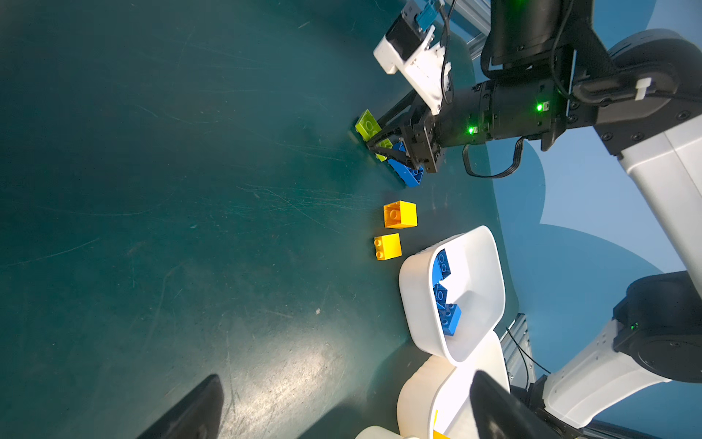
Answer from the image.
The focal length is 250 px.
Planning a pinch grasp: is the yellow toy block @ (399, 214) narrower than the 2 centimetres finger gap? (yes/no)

No

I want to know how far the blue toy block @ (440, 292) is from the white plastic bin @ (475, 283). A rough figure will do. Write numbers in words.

Fifteen centimetres

